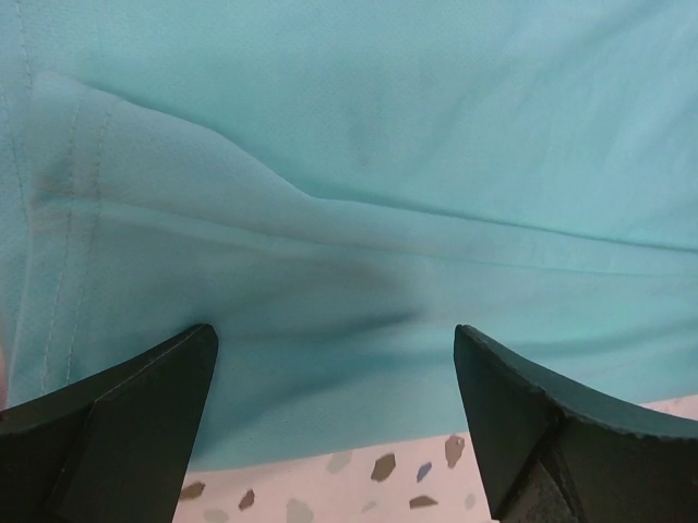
1. Depth estimate for pixel (142, 260), please.
The camera sees pixel (142, 260) at a depth of 132mm.
2. Checking: how far is pixel (640, 196) from my camera right now?
The camera sees pixel (640, 196) at a depth of 204mm.
3. What's the camera depth reading for pixel (516, 498)?
The depth of pixel (516, 498) is 94mm.
4. Work out how far pixel (247, 238) is from pixel (134, 471).
The actual distance between pixel (247, 238) and pixel (134, 471) is close to 73mm.
5. I need to know: is pixel (314, 245) over 300mm from the camera?
No.
6. Estimate how far from the lens pixel (678, 327) is.
Pixel (678, 327) sits 248mm from the camera.
7. Is it pixel (247, 238) or pixel (134, 471) that's closer to the camera?
Between pixel (134, 471) and pixel (247, 238), the nearer to the camera turns out to be pixel (134, 471).
8. What's the spatial distance between pixel (314, 245) and pixel (142, 260)?
The Euclidean distance from pixel (314, 245) to pixel (142, 260) measures 55mm.
